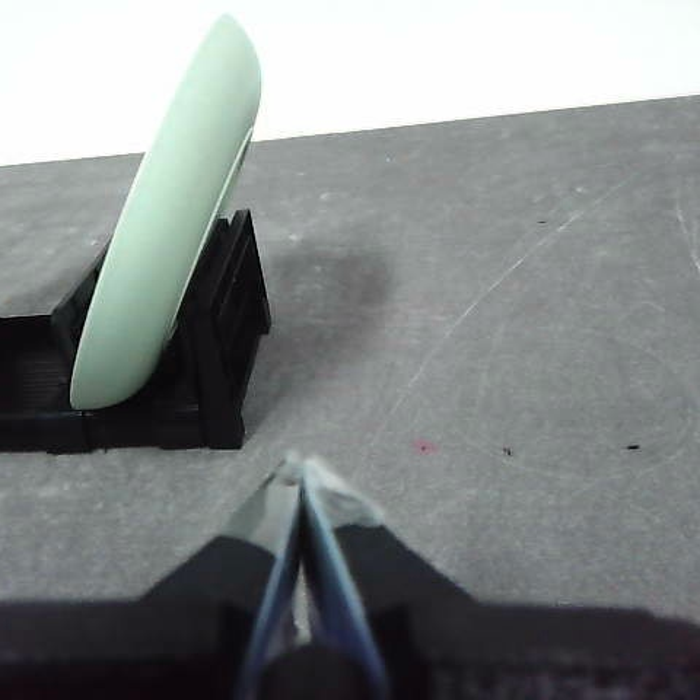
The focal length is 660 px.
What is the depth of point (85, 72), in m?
0.741
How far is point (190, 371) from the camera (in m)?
0.306
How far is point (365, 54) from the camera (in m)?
0.694
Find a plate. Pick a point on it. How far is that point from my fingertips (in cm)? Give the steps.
Where the fingertips would meet: pixel (302, 474), depth ≈ 13.4 cm
Plate: pixel (190, 168), depth ≈ 24.1 cm
Forward = object depth - fingertip depth = 24.1 - 13.4 = 10.7 cm
Right of the fingertips ≈ -4.1 cm
Down from the fingertips ≈ -9.2 cm
Distance = √(forward² + right² + down²) = √(10.7² + (-4.1)² + (-9.2)²) = 14.7 cm
